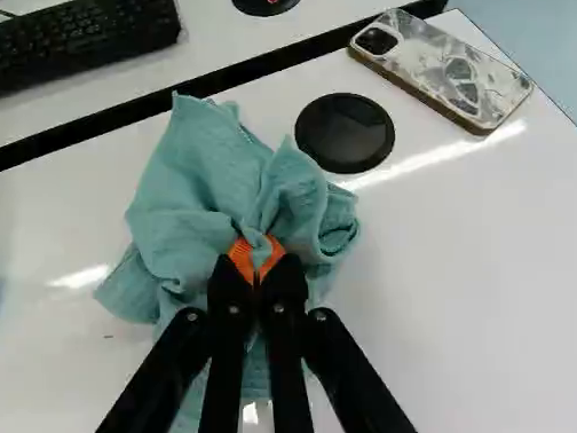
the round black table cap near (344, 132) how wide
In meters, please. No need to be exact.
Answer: 0.09 m
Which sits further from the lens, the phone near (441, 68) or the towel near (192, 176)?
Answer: the phone
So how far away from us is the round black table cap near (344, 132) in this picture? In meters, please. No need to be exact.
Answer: 0.25 m
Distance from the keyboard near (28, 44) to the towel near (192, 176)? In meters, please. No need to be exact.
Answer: 0.30 m
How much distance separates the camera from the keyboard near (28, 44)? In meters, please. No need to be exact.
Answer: 0.30 m
